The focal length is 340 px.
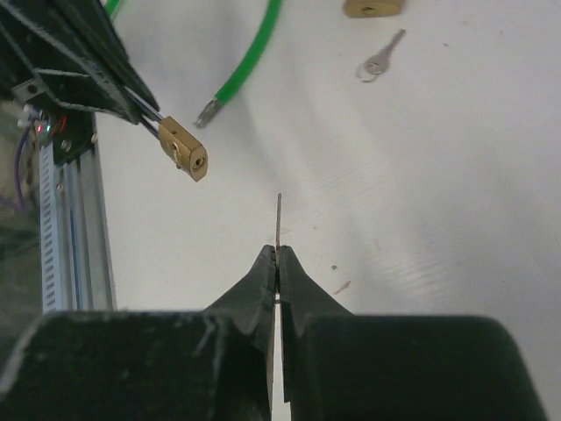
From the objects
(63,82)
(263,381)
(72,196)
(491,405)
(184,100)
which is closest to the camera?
(491,405)

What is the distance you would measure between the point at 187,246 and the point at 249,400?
0.923ft

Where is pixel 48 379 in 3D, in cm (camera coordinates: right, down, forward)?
(-2.1, 1.5, 3.1)

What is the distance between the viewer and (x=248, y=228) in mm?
303

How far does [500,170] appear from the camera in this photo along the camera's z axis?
0.229 metres

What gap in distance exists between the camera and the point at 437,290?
228mm

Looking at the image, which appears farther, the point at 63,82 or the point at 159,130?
the point at 63,82

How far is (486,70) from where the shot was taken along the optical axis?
0.248 meters

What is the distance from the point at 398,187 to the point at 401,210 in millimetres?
19

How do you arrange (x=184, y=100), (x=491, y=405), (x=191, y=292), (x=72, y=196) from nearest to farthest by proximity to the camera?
(x=491, y=405) → (x=191, y=292) → (x=184, y=100) → (x=72, y=196)

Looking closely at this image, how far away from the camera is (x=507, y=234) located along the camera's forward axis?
21.9 centimetres

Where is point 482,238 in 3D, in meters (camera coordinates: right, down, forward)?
(0.133, 0.017, 0.224)

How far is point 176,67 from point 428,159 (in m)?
0.305

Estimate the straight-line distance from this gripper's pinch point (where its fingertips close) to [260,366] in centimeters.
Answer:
9.5

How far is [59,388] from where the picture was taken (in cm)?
3.1

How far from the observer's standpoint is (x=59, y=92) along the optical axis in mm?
226

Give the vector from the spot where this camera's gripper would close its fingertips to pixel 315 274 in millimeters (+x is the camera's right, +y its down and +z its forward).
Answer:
(28, 31, 118)

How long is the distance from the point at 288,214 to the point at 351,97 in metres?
0.113

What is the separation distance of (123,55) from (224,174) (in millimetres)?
152

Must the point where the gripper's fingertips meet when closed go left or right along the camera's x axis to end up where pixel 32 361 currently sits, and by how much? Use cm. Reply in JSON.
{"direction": "left", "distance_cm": 2.2}

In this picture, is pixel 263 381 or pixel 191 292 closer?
pixel 263 381

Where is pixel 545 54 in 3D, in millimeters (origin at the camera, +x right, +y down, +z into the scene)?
(183, -109, 234)

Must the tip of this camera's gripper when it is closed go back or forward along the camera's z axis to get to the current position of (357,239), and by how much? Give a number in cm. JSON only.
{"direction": "forward", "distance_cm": 11.0}

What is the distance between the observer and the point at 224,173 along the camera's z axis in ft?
1.081

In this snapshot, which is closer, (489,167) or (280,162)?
(489,167)

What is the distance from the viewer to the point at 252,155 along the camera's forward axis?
0.321m

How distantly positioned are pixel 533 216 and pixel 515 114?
7.2 centimetres
